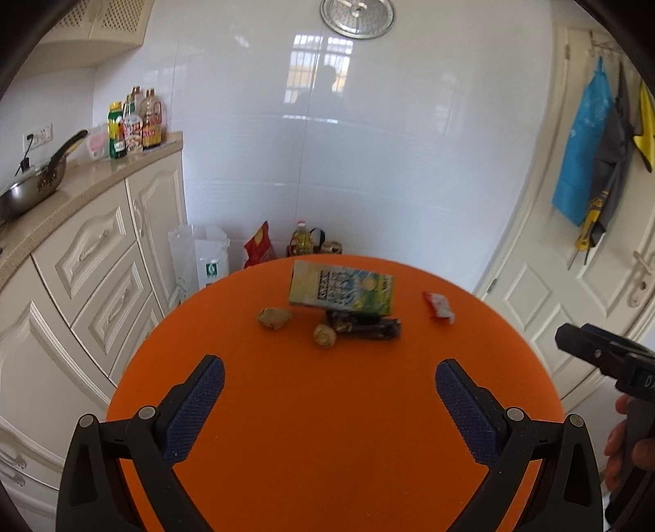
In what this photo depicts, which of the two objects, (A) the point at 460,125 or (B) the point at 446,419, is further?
(A) the point at 460,125

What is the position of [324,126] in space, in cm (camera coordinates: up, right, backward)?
(63.9, -0.8, -95.9)

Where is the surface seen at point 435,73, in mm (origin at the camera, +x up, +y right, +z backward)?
(850, 462, -745)

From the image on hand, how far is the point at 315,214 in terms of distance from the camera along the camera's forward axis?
4.103 ft

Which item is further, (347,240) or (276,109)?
(347,240)

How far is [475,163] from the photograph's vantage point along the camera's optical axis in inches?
39.28

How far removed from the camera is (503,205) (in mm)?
1123

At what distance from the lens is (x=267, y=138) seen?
0.997m

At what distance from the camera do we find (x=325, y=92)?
85.4 centimetres

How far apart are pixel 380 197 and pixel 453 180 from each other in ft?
1.279

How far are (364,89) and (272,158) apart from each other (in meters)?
0.521

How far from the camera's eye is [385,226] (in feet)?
4.189

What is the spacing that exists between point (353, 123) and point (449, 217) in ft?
2.274

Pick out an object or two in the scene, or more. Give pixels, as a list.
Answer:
- red packet (259, 245)
- dark crumpled wrapper (369, 327)
- white bag (201, 258)
- pan (33, 184)
- flattened green-and-beige drink carton (342, 288)
- round orange table (328, 430)

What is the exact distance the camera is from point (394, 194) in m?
1.158

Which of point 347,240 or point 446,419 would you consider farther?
point 347,240

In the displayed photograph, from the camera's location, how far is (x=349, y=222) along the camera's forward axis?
1274 mm

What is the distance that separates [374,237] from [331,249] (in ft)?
0.866
